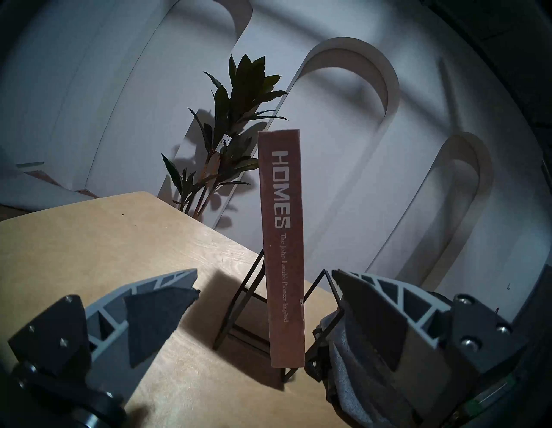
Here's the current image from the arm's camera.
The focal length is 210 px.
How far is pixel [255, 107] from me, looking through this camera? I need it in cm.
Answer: 141.8 centimeters
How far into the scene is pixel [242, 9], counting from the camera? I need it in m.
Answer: 1.444 meters
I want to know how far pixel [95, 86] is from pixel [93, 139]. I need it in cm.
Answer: 44.9 centimeters
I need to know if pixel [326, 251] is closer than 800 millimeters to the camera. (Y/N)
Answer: N
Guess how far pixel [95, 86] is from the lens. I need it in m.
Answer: 1.380 meters
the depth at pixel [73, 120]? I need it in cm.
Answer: 143.5 centimeters
